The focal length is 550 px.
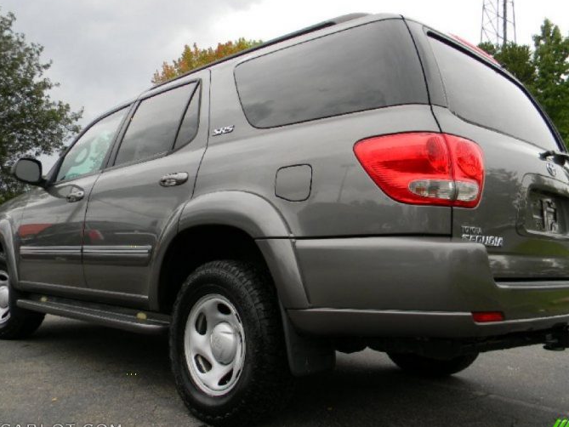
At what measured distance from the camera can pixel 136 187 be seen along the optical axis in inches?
127

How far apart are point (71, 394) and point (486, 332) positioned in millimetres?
2289

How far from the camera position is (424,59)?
91.9 inches

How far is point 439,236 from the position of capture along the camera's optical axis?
6.68ft

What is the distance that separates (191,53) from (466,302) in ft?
107

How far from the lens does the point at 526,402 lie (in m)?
3.21

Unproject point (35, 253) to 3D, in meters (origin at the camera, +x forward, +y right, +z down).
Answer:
(4.13, -1.85, 0.29)

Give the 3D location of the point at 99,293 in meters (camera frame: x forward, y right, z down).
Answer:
(3.48, -1.15, 0.50)

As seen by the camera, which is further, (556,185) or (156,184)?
(156,184)

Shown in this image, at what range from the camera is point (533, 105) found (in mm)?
3264

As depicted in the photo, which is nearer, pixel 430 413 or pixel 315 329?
pixel 315 329

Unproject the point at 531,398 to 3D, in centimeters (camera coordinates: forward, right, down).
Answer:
(331, 149, 112)

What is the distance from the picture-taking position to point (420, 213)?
80.6 inches

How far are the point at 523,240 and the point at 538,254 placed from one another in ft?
0.48

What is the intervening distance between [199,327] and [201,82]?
1.43 metres

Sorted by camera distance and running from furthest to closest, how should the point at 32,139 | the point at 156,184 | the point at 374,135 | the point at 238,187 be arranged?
the point at 32,139
the point at 156,184
the point at 238,187
the point at 374,135

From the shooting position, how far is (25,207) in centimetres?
447

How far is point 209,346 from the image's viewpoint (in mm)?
2683

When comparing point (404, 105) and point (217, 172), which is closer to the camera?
point (404, 105)

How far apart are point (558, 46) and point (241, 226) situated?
3015 centimetres

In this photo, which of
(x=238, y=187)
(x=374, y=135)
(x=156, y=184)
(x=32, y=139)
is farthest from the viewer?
(x=32, y=139)

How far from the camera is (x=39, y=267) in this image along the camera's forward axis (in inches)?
161

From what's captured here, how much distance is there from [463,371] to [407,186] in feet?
7.99
